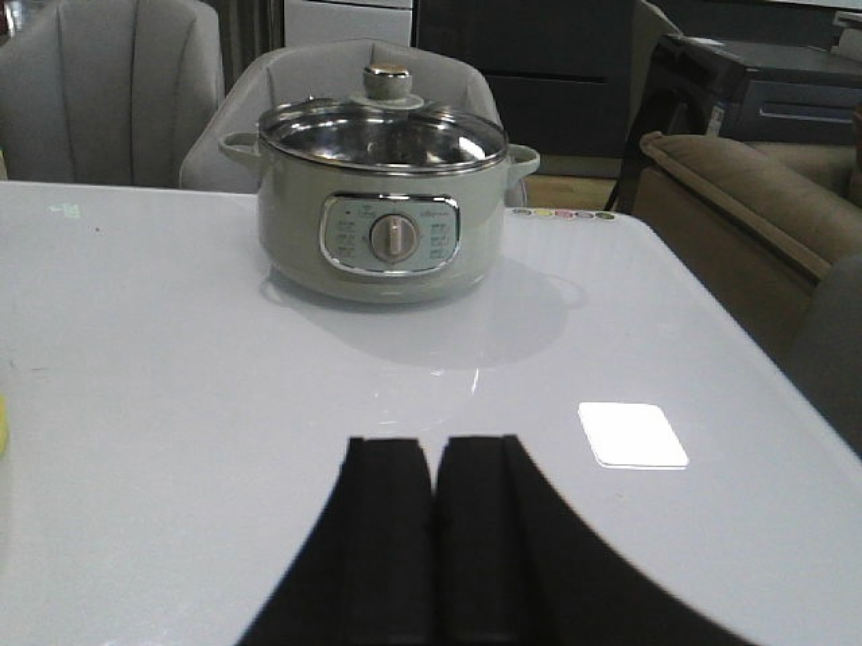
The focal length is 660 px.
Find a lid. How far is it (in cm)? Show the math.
Position in the image: (321, 133)
Opposite edges: (259, 132), (504, 132)
Size in the image = 504 - 259 = 245 px
Real size ≈ 23.6 cm
Depth = focal length × real size / size in the image = 660 × 23.6 / 245 = 63.6 cm
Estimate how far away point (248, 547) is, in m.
0.378
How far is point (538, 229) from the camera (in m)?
0.835
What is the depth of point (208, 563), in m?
0.367
